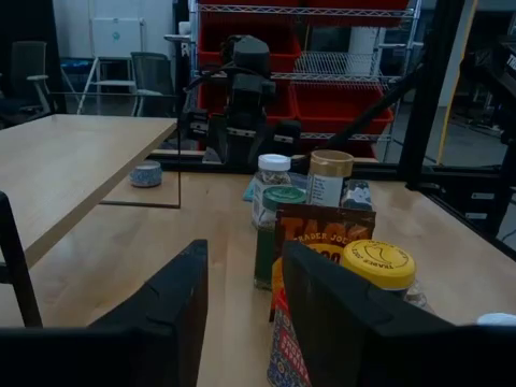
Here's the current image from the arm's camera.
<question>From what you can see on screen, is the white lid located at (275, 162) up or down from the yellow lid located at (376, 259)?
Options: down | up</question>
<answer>up</answer>
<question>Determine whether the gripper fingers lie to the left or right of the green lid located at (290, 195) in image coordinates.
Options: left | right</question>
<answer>left</answer>
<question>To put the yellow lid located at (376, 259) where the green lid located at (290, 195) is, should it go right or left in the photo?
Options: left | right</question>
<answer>left</answer>
